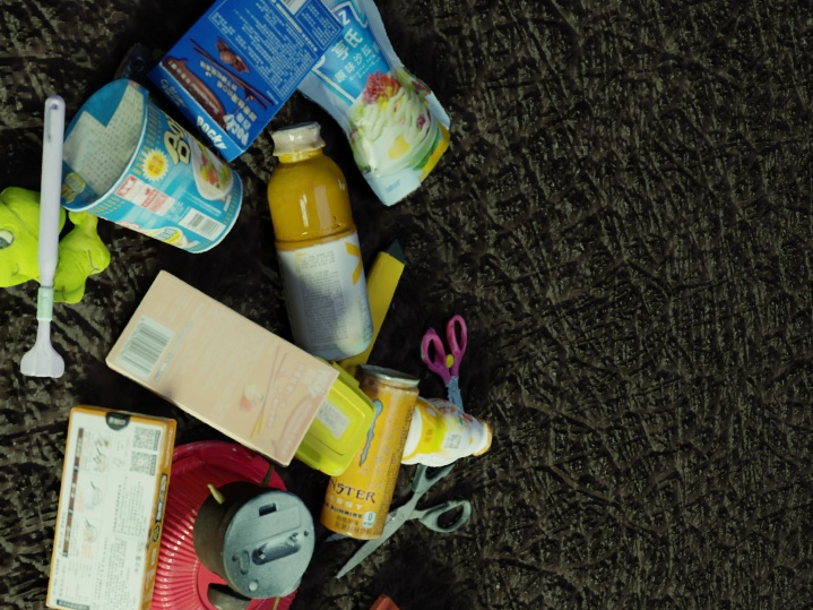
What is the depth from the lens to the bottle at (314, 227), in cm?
84.3
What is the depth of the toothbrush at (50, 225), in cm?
70.1
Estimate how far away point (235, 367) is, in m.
0.770
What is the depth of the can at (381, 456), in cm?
90.7
